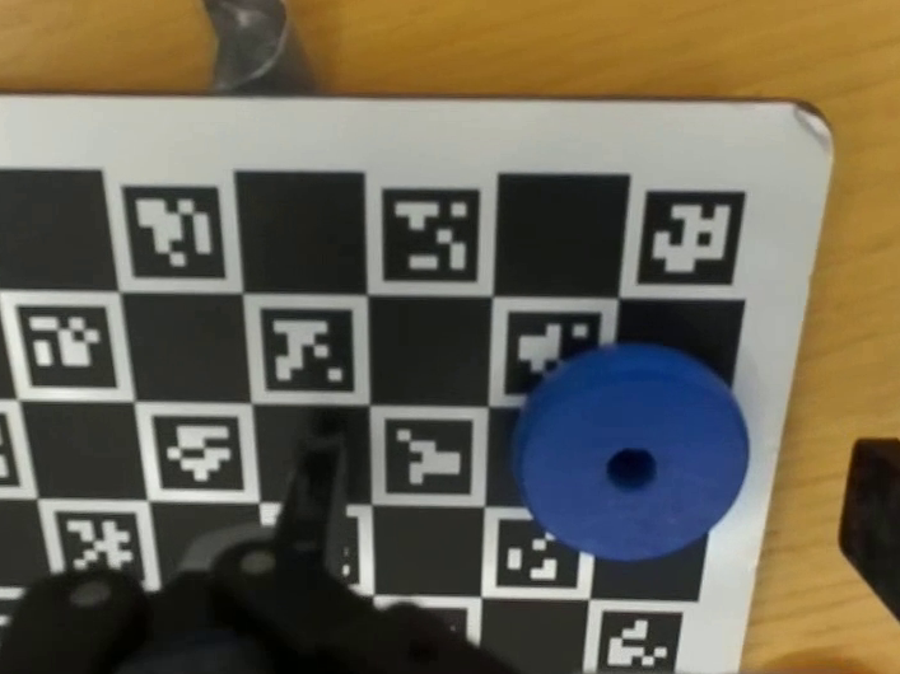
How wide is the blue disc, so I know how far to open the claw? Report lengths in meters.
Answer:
Around 0.037m, I'd say.
